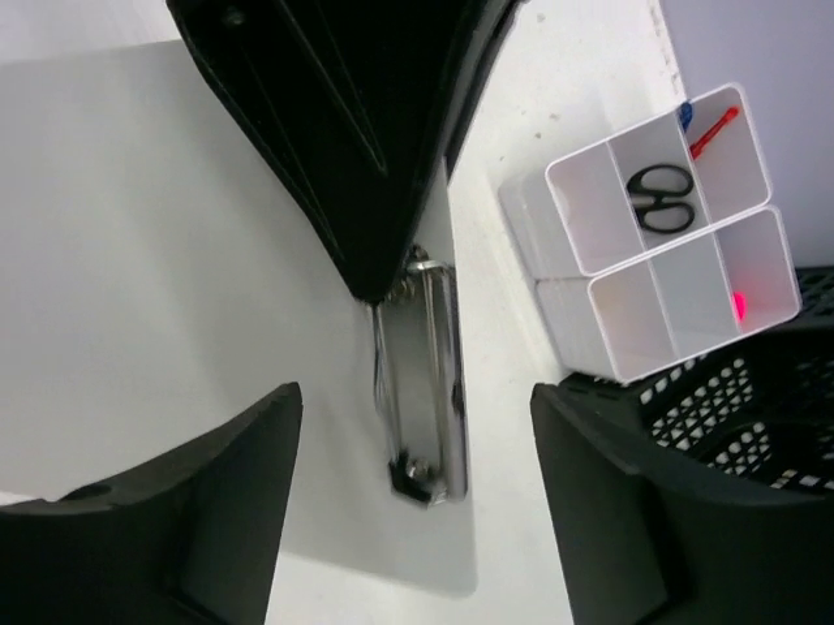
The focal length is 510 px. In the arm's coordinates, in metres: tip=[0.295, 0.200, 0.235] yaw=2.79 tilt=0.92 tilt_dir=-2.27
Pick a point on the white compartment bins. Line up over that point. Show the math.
White compartment bins: pixel (575, 326)
Where the gripper would land: (396, 389)
Offset right in the picture ≈ 0.237 m
Offset up in the picture ≈ 0.016 m
Picture right, in the arm's axes = (cos(yaw), sin(yaw)) = (cos(2.79), sin(2.79)) = (-0.939, 0.344)
Picture up, in the arm's axes = (-sin(yaw), cos(yaw)) = (-0.344, -0.939)
Move = offset right · picture right + offset up · picture up = 0.237 · (-0.939, 0.344) + 0.016 · (-0.344, -0.939) = (-0.228, 0.067) m
New position = tip + move = (0.295, 0.200) + (-0.228, 0.067) = (0.067, 0.267) m
Distance to move = √((-0.228)² + 0.067²) = 0.238 m
Lined up to begin with (within 0.02 m)? 0.238 ≥ 0.02, so no
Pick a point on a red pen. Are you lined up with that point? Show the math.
Red pen: pixel (716, 129)
Where the gripper would land: (396, 389)
Offset right in the picture ≈ 0.308 m
Offset up in the picture ≈ 0.166 m
Picture right, in the arm's axes = (cos(yaw), sin(yaw)) = (cos(2.79), sin(2.79)) = (-0.939, 0.344)
Picture up, in the arm's axes = (-sin(yaw), cos(yaw)) = (-0.344, -0.939)
Move = offset right · picture right + offset up · picture up = 0.308 · (-0.939, 0.344) + 0.166 · (-0.344, -0.939) = (-0.346, -0.050) m
New position = tip + move = (0.295, 0.200) + (-0.346, -0.050) = (-0.051, 0.150) m
Distance to move = √((-0.346)² + (-0.050)²) = 0.350 m
Lined up (within 0.02 m)? 0.350 ≥ 0.02, so no
